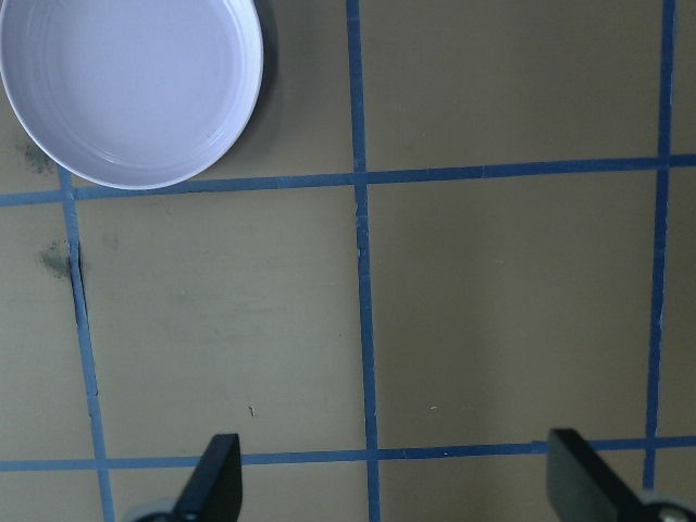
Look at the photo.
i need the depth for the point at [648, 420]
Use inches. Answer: 16.9 in
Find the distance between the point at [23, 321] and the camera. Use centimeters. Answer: 42.8 cm
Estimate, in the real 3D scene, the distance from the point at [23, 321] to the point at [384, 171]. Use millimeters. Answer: 332 mm
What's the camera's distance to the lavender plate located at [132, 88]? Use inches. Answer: 15.5 in
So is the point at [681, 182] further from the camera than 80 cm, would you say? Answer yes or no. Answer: no
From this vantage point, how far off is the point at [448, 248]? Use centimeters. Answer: 41.1 cm
